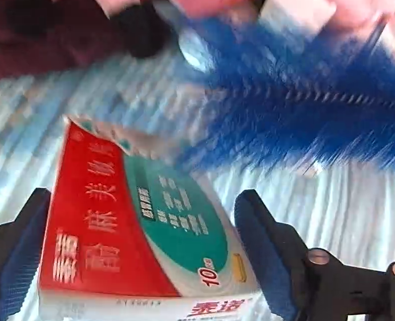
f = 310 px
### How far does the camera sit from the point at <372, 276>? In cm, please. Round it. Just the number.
8

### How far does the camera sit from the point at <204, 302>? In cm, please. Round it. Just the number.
9

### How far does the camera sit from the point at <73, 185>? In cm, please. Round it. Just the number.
10

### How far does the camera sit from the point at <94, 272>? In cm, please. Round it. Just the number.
8

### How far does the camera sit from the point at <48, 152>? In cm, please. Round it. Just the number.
18

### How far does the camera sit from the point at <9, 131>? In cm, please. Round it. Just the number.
18

